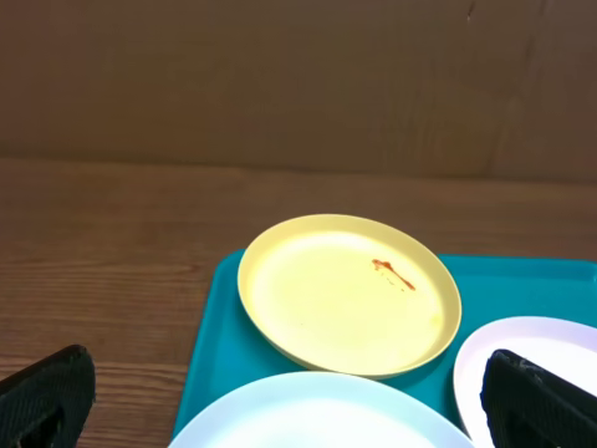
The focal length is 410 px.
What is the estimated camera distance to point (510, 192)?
0.598 metres

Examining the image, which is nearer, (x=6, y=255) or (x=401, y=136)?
(x=6, y=255)

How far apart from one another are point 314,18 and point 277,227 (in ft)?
0.975

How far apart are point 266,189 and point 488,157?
13.63 inches

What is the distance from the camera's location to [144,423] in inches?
9.97

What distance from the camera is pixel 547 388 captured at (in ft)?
0.247

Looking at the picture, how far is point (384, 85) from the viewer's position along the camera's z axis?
0.562 meters

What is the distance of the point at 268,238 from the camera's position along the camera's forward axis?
0.379 metres

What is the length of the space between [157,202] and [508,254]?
0.419 meters

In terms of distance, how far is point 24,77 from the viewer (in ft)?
1.811

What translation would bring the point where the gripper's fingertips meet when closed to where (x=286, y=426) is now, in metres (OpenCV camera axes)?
(-0.004, 0.091, 0.154)

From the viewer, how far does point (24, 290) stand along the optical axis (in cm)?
35.1

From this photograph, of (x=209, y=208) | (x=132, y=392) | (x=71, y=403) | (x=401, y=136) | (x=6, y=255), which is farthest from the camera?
(x=401, y=136)

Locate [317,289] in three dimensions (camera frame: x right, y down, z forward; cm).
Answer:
(1.7, 5.9, 36.3)

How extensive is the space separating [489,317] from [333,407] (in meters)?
0.178

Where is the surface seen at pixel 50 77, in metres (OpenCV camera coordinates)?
(-0.346, -0.204, 0.551)

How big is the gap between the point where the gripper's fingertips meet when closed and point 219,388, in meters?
0.203

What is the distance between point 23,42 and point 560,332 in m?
0.696

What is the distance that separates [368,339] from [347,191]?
28.3 cm

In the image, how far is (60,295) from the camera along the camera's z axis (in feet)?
1.143

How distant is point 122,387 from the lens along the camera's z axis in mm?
275

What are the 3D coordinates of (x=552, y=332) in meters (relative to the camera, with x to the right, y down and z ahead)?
(0.202, 0.086, 0.322)

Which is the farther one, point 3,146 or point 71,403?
point 3,146

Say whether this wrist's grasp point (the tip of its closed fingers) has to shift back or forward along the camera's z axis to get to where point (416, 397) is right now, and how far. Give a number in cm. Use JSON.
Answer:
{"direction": "forward", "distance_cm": 18.5}

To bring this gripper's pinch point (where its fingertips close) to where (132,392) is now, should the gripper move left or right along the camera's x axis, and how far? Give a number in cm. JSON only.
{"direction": "left", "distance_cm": 11.1}

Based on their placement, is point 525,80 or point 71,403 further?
point 525,80

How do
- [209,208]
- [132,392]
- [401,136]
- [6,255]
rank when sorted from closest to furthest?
[132,392] → [6,255] → [209,208] → [401,136]
